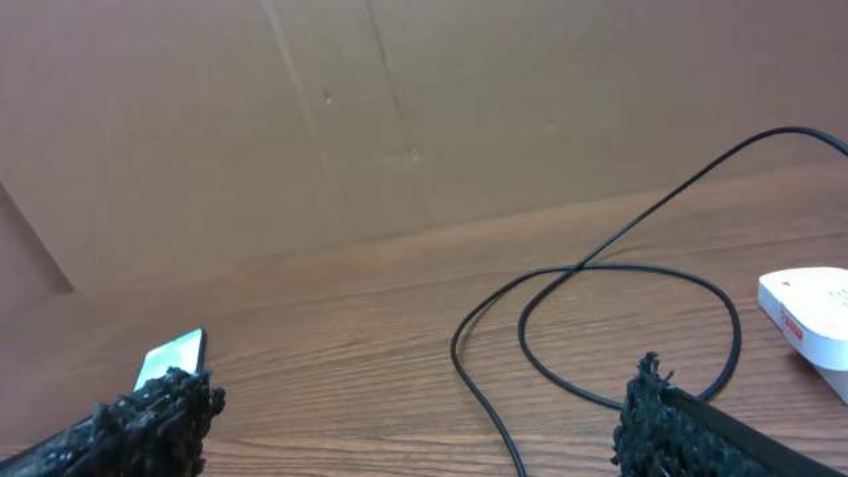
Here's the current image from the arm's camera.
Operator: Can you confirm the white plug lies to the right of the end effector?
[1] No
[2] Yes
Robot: [2] Yes
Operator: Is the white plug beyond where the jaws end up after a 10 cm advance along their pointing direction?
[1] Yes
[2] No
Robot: [1] Yes
